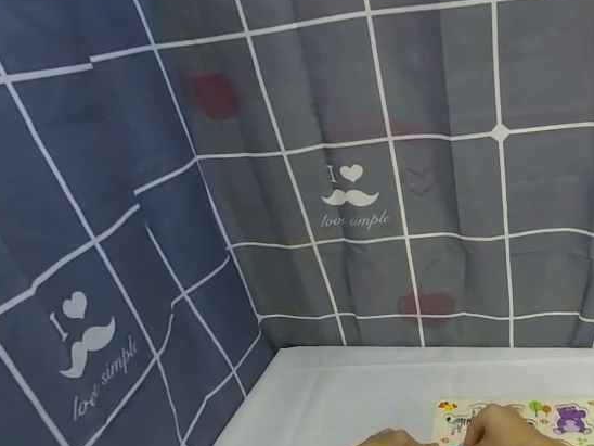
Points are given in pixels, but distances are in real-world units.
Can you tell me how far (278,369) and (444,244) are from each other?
1.286 feet

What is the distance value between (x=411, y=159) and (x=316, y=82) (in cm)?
16.8

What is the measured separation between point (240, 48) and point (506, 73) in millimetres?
342

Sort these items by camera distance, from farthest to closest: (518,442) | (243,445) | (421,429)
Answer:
(243,445) → (421,429) → (518,442)

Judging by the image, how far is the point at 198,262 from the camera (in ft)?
2.582

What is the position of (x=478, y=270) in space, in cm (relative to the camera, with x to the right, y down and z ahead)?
(27.7, 7.8, 73.4)

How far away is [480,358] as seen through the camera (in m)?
0.783

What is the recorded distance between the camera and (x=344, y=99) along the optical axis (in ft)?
2.315

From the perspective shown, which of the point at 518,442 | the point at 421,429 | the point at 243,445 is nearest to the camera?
the point at 518,442

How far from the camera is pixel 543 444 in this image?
463 millimetres

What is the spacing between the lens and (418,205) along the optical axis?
0.729 metres

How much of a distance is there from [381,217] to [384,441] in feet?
1.176

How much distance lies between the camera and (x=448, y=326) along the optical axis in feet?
2.660

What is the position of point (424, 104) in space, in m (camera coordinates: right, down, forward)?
(0.165, -0.169, 0.655)

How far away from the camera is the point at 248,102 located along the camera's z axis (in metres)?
0.749

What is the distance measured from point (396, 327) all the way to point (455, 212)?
0.269 metres

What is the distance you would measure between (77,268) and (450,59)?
0.481 m

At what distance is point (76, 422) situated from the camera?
19.05 inches

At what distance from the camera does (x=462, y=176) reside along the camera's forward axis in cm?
67.9

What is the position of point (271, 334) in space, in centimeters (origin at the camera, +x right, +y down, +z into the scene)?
(-4.7, 23.2, 95.3)

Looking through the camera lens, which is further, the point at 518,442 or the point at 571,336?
the point at 571,336

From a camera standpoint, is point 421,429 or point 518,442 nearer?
point 518,442
